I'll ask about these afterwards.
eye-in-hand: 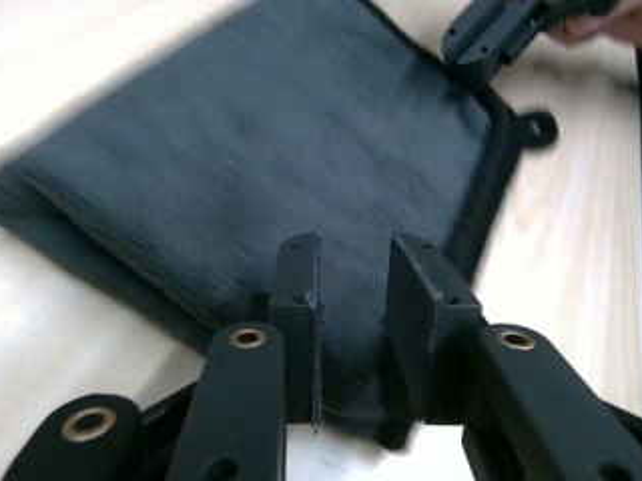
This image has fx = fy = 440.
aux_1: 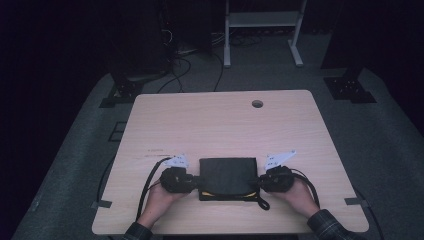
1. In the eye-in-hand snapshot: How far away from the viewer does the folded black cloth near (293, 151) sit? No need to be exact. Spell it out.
seven inches
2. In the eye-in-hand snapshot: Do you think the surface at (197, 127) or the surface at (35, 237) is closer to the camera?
the surface at (35, 237)
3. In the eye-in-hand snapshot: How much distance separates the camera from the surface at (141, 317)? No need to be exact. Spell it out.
five inches
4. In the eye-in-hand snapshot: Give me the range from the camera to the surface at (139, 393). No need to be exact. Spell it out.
five inches
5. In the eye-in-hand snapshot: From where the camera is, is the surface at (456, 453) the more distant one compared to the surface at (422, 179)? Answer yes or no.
no
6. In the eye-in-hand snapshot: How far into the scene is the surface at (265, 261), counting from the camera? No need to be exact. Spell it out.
six inches
